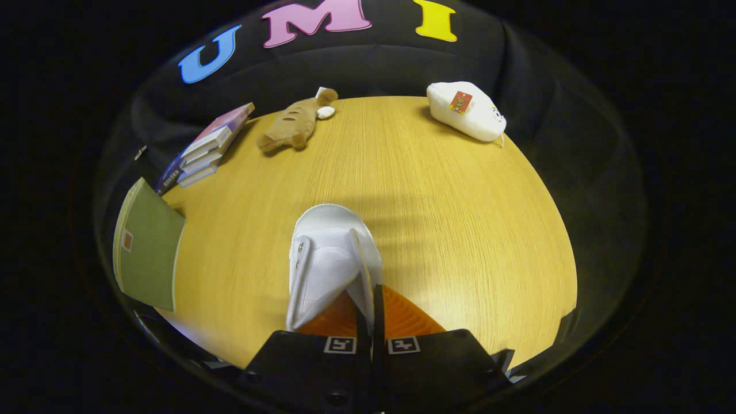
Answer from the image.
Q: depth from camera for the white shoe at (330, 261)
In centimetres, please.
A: The white shoe at (330, 261) sits about 13.9 cm away.
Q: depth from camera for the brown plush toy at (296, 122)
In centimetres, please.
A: The brown plush toy at (296, 122) sits about 31.9 cm away.
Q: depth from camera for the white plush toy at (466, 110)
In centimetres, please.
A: The white plush toy at (466, 110) sits about 24.6 cm away.
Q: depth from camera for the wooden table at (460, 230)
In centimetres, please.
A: The wooden table at (460, 230) sits about 21.9 cm away.
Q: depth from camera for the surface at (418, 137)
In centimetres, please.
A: The surface at (418, 137) sits about 33.1 cm away.
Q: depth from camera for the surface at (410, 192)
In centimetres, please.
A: The surface at (410, 192) sits about 25.6 cm away.
